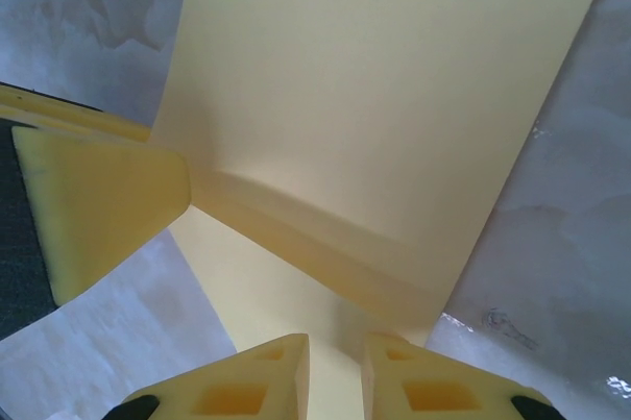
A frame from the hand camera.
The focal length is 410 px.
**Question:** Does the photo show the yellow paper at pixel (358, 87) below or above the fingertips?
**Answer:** In the photo, the yellow paper at pixel (358, 87) is above the fingertips.

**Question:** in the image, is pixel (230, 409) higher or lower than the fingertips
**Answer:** In the image, pixel (230, 409) appears lower than the fingertips.

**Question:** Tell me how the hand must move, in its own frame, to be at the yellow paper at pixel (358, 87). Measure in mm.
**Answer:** 6 millimetres to the right, 52 millimetres up and 38 millimetres forward in the gripper frame.

